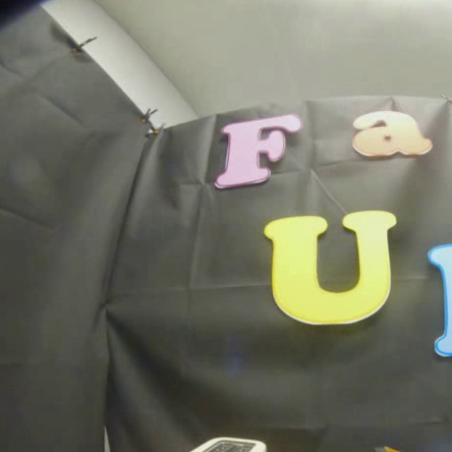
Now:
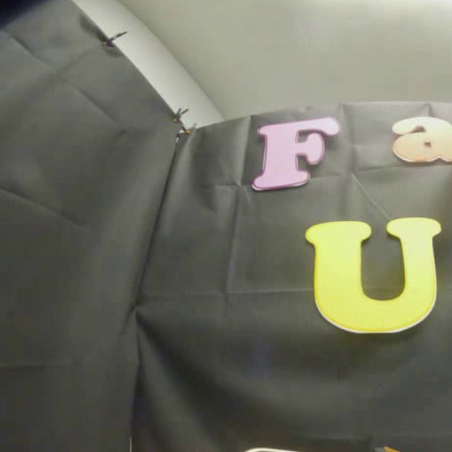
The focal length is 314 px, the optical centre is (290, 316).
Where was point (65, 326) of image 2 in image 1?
[38, 326]
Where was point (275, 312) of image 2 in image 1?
[236, 307]
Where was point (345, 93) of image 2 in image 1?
[316, 89]
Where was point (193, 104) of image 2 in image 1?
[163, 103]
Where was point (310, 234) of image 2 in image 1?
[268, 229]
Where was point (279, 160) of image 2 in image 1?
[241, 158]
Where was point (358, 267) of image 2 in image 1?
[314, 261]
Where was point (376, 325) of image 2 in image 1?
[332, 317]
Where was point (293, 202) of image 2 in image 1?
[254, 199]
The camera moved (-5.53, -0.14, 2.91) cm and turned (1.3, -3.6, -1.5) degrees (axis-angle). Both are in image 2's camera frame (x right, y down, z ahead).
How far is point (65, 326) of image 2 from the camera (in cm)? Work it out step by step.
Match in image 1: (38, 326)
Lens distortion: too large to triangulate
Depth by eye ≈ 59.5 cm
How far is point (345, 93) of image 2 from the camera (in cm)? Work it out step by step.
Match in image 1: (316, 89)
Lens distortion: too large to triangulate
Depth by eye ≈ 183.3 cm
